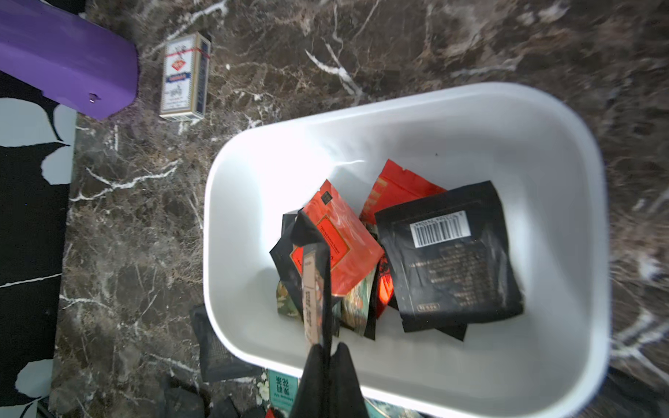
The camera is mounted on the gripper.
Question: How much distance separates the camera from the orange-red sachet at x=338, y=240? (Unit: centimetres) Digits only.
Answer: 19.7

Question: Quick one: the tan tea bag at x=311, y=291 or the barcode at x=440, y=229, which is farther out from the camera?
Answer: barcode

Question: Looking from the camera, how much further away is the surface at x=145, y=318 than the surface at x=350, y=48? (Unit: centimetres) Digits only.
Answer: 9.5

Question: checking depth order, the surface at x=542, y=84 or the surface at x=414, y=23 nearer the camera?
Answer: surface at x=542, y=84

Question: Straight-line distance, the barcode at x=440, y=229 to the tan tea bag at x=311, y=291? (Unit: centimetres) Digits only.
Answer: 11.1

